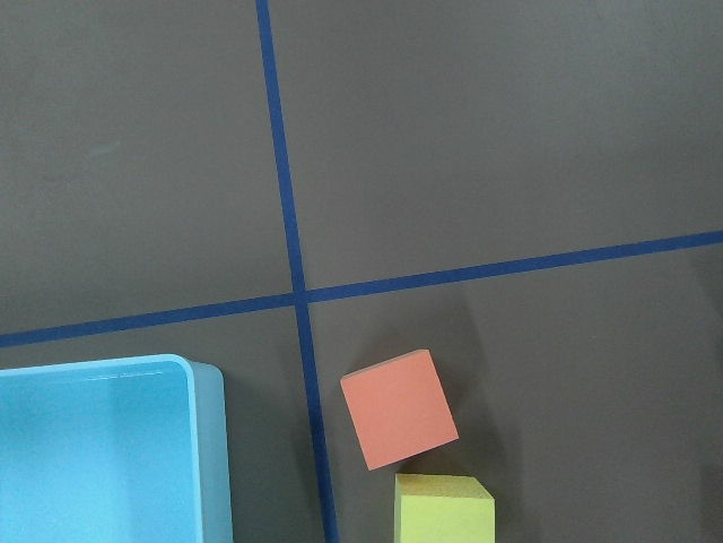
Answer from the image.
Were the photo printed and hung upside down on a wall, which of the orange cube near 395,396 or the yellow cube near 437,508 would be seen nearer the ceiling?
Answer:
the yellow cube
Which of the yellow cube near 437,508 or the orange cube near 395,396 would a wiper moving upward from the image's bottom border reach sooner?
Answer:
the yellow cube
